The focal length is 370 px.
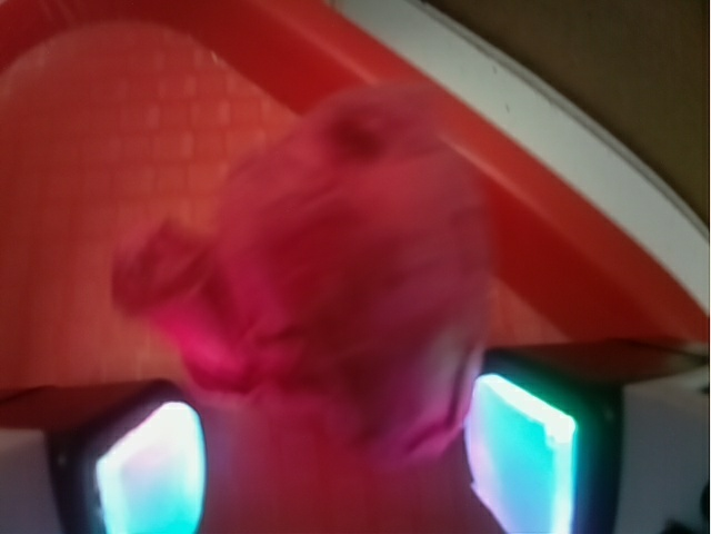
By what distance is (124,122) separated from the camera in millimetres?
83

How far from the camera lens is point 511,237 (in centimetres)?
7.2

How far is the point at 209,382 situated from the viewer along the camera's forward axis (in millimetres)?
68

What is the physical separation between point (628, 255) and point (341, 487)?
2.71 inches

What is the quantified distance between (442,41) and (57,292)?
0.118 m

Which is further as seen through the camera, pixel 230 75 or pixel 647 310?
pixel 230 75

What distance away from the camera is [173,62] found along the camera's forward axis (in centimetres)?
8.8

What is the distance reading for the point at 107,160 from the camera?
0.264ft

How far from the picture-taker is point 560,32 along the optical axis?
0.088 m

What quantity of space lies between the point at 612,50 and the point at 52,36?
0.145 metres

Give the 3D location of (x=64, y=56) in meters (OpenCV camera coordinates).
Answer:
(-0.071, -0.056, 0.086)

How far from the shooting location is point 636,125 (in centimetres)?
9.2

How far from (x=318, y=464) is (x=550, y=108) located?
0.361 feet

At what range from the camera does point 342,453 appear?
6.9 centimetres

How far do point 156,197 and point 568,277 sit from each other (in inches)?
3.43

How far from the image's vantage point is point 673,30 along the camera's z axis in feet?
0.228

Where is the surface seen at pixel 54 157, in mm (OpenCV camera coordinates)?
(-65, -26, 79)

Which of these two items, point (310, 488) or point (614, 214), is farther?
point (614, 214)

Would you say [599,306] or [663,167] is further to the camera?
[663,167]

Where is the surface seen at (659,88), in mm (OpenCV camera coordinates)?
(80, -46, 81)
